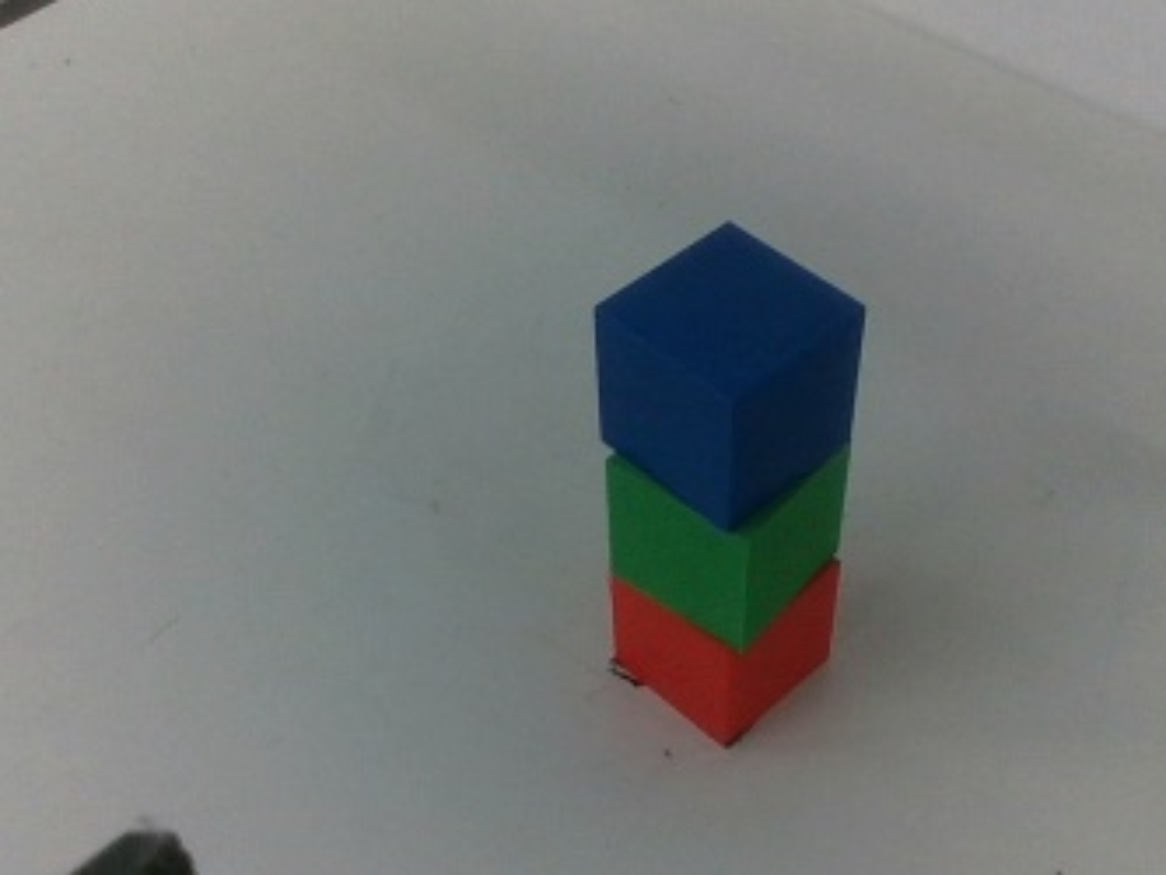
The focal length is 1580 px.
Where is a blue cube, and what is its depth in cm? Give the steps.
Position in the image: (730, 330)
Edge pixels: (624, 291), (835, 452)
Size in the image = sqrt((835 - 624)^2 + (452 - 291)^2) = 265 px
Real size ≈ 7.1 cm
Distance = focal length * real size / size in the image = 1580 * 7.1 / 265 = 42.3 cm
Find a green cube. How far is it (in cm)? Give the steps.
Position in the image: (716, 572)
Edge pixels: (612, 555), (836, 548)
Size in the image = sqrt((836 - 612)^2 + (555 - 548)^2) = 224 px
Real size ≈ 6.5 cm
Distance = focal length * real size / size in the image = 1580 * 6.5 / 224 = 45.8 cm
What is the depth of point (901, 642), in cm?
51.4
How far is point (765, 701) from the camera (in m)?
0.49
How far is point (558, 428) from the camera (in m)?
0.58
